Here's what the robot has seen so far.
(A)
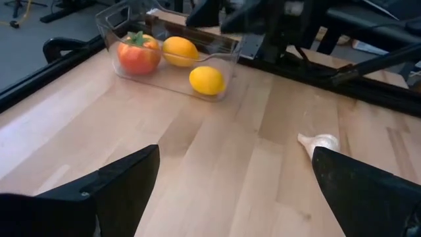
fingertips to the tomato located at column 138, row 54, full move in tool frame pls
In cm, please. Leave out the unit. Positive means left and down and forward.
(14.4, -3.7, 30.2)
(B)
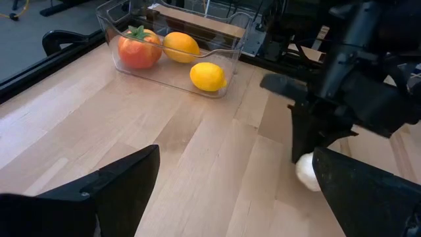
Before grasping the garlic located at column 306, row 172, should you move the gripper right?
Yes
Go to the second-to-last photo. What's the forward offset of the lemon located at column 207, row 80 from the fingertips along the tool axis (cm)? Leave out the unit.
28.2
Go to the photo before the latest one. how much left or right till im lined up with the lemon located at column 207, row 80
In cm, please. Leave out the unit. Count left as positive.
2.1
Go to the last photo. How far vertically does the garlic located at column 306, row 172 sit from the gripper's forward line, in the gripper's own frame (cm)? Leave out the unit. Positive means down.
9.8
